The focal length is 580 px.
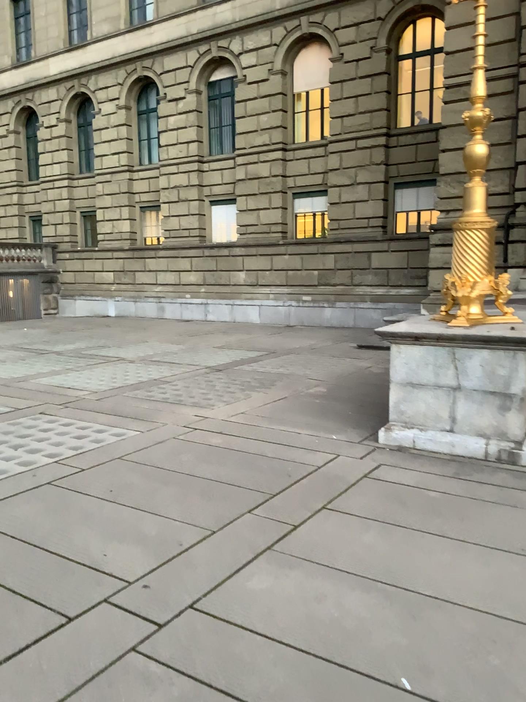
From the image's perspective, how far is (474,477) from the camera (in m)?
4.68

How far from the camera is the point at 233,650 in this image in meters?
2.58

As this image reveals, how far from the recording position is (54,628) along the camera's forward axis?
273 cm

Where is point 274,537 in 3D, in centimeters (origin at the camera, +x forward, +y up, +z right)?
(368, -123, 8)

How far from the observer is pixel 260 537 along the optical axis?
3.68 metres

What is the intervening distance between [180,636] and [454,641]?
1248 mm

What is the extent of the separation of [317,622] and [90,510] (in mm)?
1980

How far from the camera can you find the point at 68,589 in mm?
3072

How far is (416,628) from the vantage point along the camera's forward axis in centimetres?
274

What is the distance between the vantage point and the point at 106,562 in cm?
337

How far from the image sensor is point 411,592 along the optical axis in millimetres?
3043

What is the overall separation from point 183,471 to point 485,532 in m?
2.37

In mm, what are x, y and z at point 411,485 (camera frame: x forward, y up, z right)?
(4516, -1102, 1157)

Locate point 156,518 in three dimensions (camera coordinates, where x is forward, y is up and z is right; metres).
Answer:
(3.96, -1.19, -0.72)

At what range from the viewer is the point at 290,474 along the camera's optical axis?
478 centimetres
